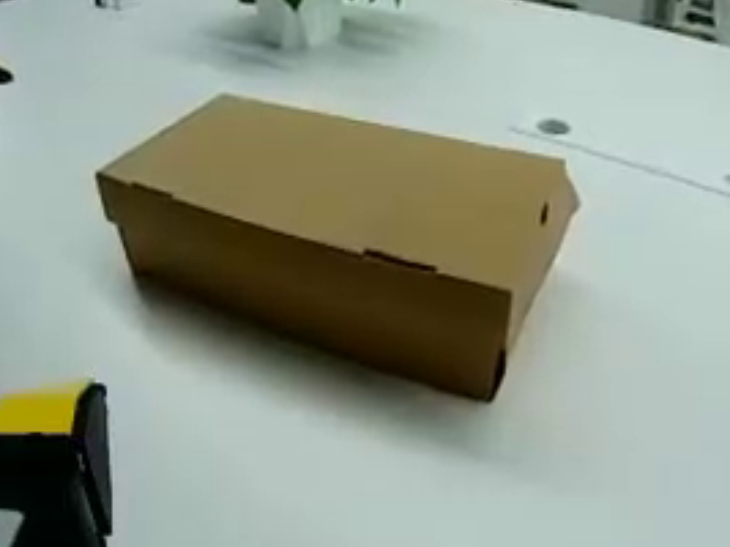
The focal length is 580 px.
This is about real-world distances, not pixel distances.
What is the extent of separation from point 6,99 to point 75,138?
0.251 metres

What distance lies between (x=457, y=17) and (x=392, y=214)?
0.807 meters

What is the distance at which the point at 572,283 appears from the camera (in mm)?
416

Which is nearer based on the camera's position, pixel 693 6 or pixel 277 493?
pixel 277 493

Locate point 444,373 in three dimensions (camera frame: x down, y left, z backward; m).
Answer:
(0.060, -0.045, -0.337)

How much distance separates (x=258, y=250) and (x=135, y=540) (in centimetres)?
18.6

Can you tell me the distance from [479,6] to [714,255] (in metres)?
0.835

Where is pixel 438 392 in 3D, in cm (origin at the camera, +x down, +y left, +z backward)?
(7.4, -4.3, -34.7)

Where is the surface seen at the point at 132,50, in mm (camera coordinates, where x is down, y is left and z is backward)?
(-363, 416, -893)

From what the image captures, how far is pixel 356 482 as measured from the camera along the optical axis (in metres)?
0.301

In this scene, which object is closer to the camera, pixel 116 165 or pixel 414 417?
pixel 414 417

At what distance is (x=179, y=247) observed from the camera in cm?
38.2

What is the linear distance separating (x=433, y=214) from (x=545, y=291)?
133 mm

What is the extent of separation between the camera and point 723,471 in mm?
275

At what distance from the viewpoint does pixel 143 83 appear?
30.19 inches

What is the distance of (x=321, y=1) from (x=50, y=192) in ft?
1.691

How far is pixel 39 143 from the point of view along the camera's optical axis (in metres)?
0.624

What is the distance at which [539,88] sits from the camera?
712 mm

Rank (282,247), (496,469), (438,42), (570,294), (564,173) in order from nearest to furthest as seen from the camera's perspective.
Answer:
(496,469), (282,247), (564,173), (570,294), (438,42)

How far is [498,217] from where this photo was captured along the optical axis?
32.5cm

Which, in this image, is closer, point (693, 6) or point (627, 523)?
point (627, 523)

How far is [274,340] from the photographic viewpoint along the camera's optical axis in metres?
0.386

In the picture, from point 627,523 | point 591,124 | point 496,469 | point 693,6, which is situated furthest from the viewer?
point 693,6
